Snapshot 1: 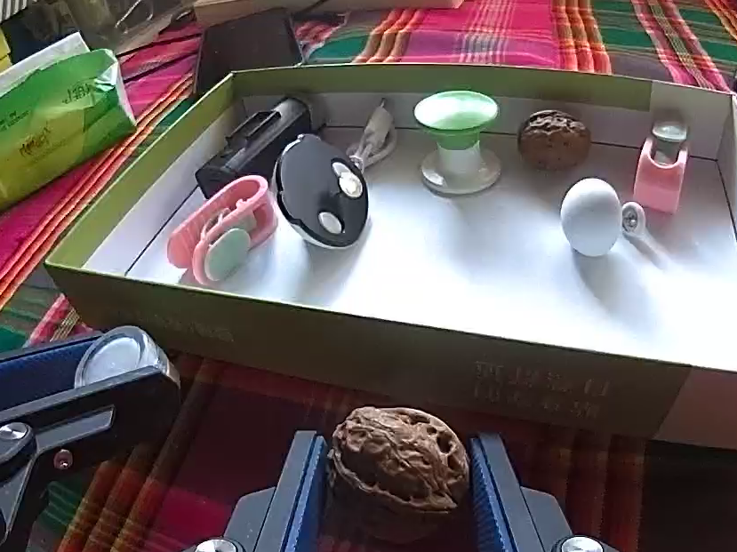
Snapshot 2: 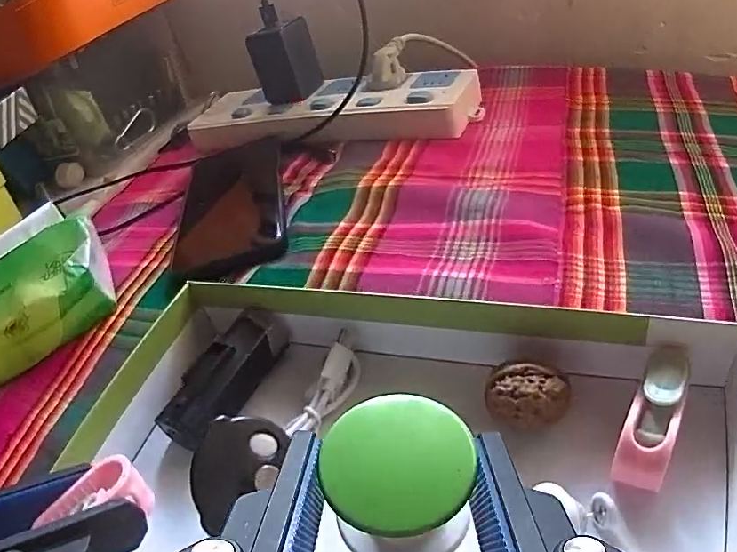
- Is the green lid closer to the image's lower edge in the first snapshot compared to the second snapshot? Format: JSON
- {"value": "no"}
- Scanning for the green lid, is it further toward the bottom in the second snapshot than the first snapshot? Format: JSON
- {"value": "yes"}
